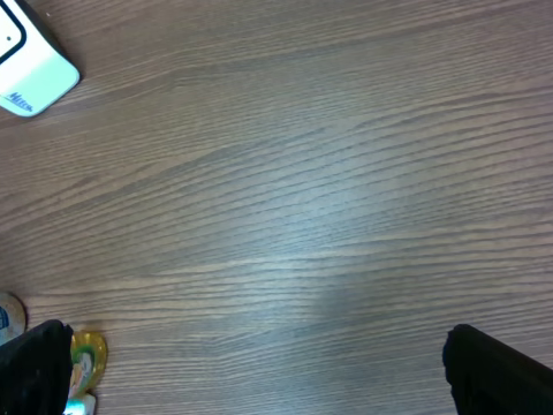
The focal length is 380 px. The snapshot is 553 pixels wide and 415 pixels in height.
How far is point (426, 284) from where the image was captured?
35.4cm

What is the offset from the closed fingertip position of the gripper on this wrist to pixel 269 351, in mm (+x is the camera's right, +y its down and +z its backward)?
(-5, 107, -272)

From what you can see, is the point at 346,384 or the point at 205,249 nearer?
the point at 346,384

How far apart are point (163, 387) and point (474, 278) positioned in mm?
323

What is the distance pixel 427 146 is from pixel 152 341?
13.48 inches

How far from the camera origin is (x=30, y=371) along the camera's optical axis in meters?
0.077

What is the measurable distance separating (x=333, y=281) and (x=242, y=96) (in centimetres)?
21.7

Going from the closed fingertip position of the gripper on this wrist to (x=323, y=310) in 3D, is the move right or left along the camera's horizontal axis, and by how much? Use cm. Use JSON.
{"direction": "right", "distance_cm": 4.8}

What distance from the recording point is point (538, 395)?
6.5cm

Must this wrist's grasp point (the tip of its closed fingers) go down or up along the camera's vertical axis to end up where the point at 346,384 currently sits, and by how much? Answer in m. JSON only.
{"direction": "down", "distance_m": 0.132}

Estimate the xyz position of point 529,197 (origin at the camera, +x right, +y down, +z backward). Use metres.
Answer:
(0.235, -0.009, -0.351)

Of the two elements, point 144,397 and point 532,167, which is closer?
point 532,167

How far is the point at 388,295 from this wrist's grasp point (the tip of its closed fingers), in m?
0.289

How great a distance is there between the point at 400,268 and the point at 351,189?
8.8cm

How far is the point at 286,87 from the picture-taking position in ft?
1.305

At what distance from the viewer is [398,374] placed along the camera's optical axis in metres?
0.348

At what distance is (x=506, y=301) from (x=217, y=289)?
0.273m

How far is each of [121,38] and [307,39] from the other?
220 mm

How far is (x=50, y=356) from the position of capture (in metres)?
0.084

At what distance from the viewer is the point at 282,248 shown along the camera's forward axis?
14.87 inches

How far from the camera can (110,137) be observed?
1.382 feet

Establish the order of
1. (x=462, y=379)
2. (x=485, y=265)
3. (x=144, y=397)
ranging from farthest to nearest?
1. (x=144, y=397)
2. (x=485, y=265)
3. (x=462, y=379)

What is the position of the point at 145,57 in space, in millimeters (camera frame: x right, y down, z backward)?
(-152, -174, -427)

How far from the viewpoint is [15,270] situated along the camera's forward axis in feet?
1.372

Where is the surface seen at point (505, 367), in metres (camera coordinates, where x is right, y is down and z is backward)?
(0.045, 0.031, -0.074)

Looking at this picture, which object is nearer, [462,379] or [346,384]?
[462,379]

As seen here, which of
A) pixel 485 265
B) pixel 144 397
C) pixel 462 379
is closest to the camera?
pixel 462 379
